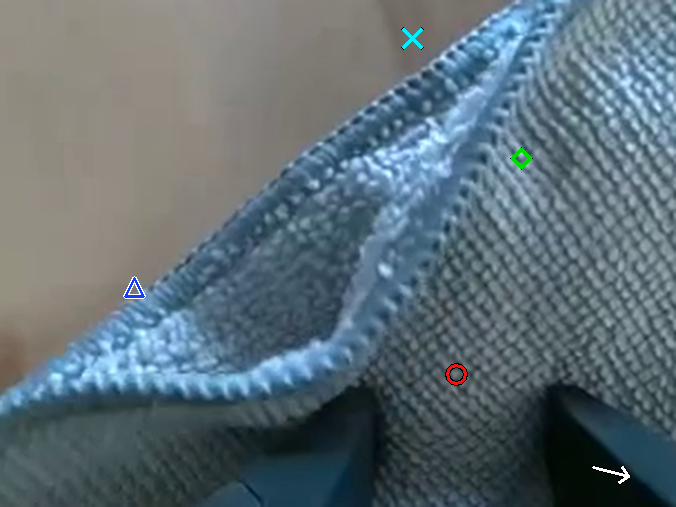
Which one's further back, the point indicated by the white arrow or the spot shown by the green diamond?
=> spot shown by the green diamond
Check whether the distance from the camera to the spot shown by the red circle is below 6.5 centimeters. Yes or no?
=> no
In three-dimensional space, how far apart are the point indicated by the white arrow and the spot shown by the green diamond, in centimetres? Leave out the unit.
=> 5
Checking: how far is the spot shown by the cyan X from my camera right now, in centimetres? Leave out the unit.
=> 12
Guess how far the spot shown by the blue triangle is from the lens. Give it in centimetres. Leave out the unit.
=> 11
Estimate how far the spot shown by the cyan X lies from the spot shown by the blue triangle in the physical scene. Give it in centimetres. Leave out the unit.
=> 6
